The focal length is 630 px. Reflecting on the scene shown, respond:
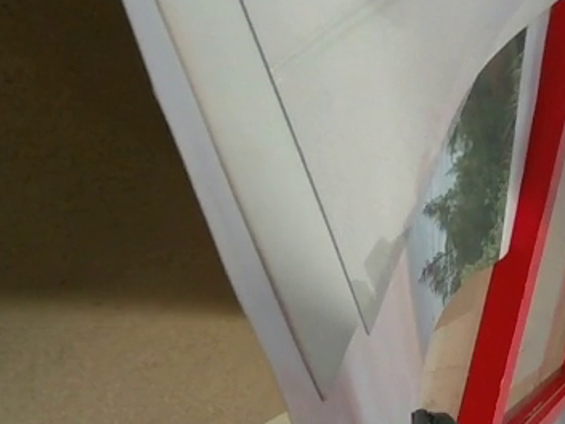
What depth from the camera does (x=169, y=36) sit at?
0.379ft

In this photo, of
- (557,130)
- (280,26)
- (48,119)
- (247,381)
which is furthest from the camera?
(557,130)

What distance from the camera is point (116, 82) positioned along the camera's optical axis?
11.8 centimetres

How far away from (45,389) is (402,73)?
0.432 ft

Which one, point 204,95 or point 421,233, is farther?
point 421,233

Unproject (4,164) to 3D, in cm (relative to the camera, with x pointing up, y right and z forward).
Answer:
(0.7, -4.3, 10.5)

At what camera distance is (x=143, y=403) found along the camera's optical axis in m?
0.139

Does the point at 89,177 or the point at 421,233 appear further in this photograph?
the point at 421,233

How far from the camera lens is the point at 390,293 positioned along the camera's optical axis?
8.71 inches

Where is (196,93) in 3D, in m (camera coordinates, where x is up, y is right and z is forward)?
(0.022, -0.016, 0.123)

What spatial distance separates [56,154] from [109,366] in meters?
0.044

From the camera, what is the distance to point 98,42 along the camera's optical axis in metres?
0.113

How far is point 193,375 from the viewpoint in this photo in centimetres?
15.0

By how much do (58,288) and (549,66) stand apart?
0.284 meters

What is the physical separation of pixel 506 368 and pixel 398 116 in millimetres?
195

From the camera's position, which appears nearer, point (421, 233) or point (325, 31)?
point (325, 31)

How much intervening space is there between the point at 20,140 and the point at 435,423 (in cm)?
7.7

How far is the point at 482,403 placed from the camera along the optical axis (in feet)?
1.097

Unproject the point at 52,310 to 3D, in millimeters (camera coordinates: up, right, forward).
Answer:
(-18, -40, 117)

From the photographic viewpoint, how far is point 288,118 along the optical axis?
5.88 inches

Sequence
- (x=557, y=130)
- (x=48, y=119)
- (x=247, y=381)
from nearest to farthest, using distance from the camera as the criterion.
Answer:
(x=48, y=119) < (x=247, y=381) < (x=557, y=130)

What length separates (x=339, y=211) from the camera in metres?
0.179
